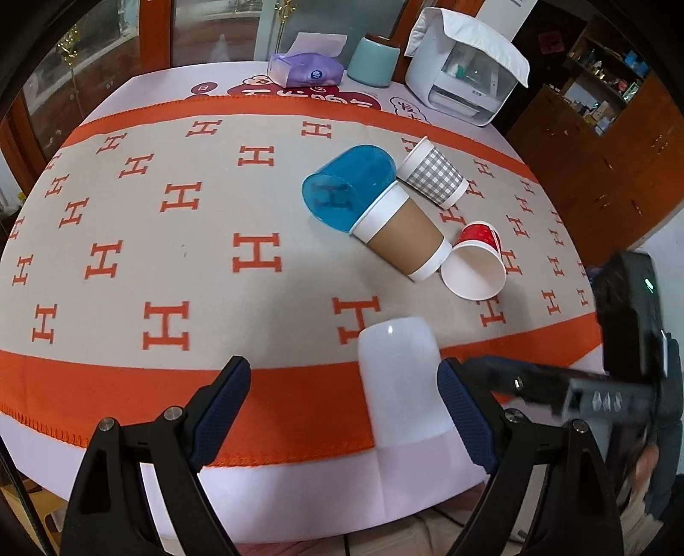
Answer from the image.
Q: In the image, which direction should the red paper cup at (473, 271) be nudged to increase its distance from the purple tissue pack, left or right?
A) left B) right
A: B
Q: If the box drawn around the blue plastic cup at (357, 190) is expanded until it covers the red paper cup at (473, 271) too, which vertical edge of the box stays where it was, the right or left one?
A) left B) right
A: A
Q: If the rule is 'grab the blue plastic cup at (357, 190) unless it is farther from the camera than the purple tissue pack', should the blue plastic cup at (357, 190) be grabbed?
A) yes B) no
A: A
Q: Taking the top-left corner as the origin, which would have the minimum y pixel coordinate, the grey checked paper cup at (426, 168) or the purple tissue pack?
A) the purple tissue pack B) the grey checked paper cup
A: A
